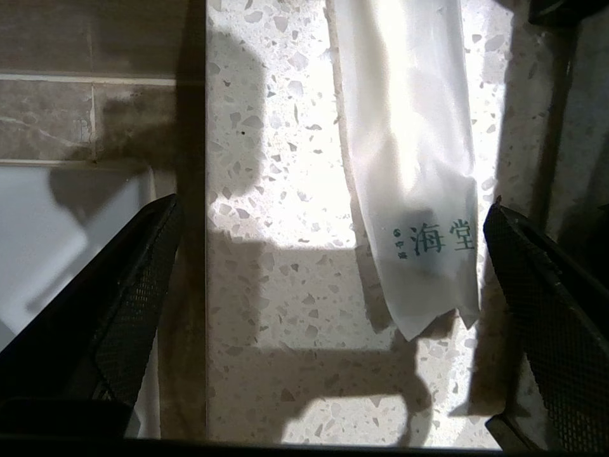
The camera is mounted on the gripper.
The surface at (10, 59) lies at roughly 363 mm from the camera.
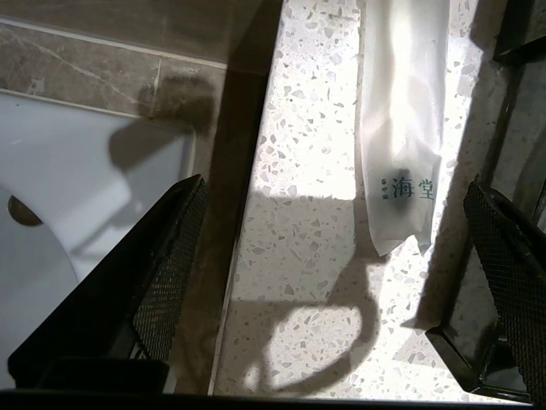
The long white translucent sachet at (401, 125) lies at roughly 163 mm from the camera.
